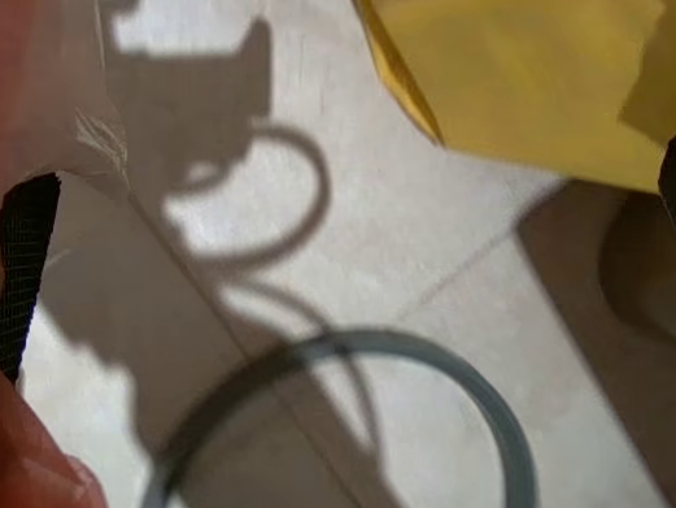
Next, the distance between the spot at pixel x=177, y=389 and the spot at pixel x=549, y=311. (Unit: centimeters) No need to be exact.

It comes to 24 cm.

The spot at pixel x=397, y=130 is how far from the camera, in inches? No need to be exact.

That's 19 in.

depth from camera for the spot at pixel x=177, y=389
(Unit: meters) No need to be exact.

Approximately 0.48 m.

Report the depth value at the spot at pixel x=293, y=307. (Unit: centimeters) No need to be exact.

About 49 cm from the camera.

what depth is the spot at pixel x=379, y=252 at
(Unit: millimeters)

Somewhere near 502 mm.

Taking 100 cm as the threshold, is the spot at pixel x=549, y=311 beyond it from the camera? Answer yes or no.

no

